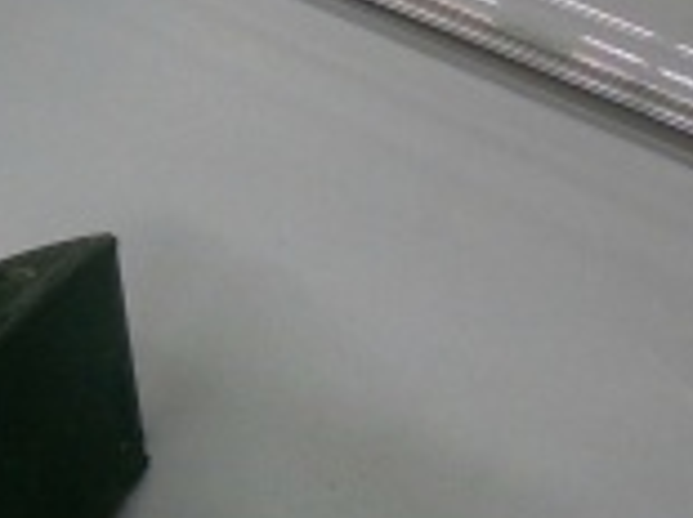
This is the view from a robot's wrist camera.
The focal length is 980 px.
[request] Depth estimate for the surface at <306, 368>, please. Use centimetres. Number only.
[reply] 14.4
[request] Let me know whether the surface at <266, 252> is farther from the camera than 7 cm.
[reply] Yep
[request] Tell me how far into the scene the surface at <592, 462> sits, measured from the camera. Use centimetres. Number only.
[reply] 13.2
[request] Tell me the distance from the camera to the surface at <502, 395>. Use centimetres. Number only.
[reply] 13.7
